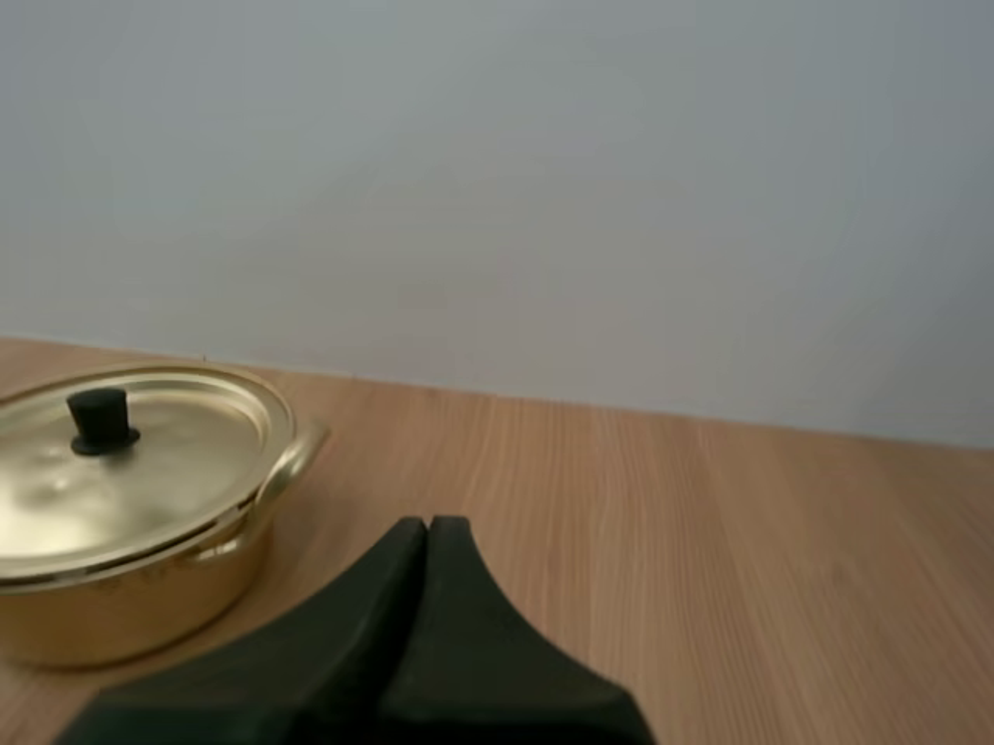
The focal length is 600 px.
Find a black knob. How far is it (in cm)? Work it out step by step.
Position in the image: (98, 410)
Endpoints: (98, 388), (107, 452)
Span in pixels = √((107 − 98)² + (452 − 388)²) = 65 px
Physical span ≈ 3.0 cm
Depth = focal length × physical span ÷ span in pixels = 600 × 3.0 ÷ 65 = 27.7 cm
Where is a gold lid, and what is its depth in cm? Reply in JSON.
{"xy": [81, 505], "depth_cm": 24.4}
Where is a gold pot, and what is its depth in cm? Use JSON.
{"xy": [135, 526], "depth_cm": 23.8}
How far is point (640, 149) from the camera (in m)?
0.410
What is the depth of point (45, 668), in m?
0.256
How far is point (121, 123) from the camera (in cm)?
44.5
